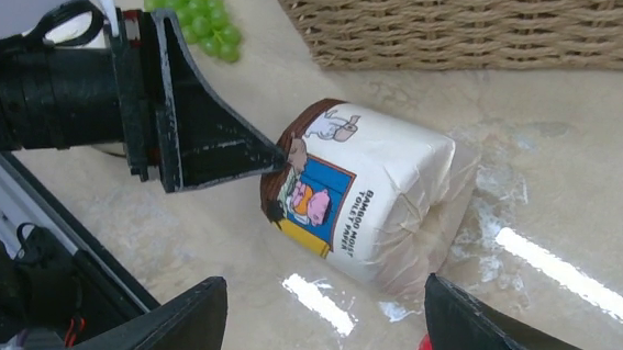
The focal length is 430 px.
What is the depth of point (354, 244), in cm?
26.3
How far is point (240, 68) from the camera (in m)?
0.446
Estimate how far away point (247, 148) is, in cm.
27.7
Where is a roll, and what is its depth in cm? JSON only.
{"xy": [371, 191], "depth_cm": 25.3}
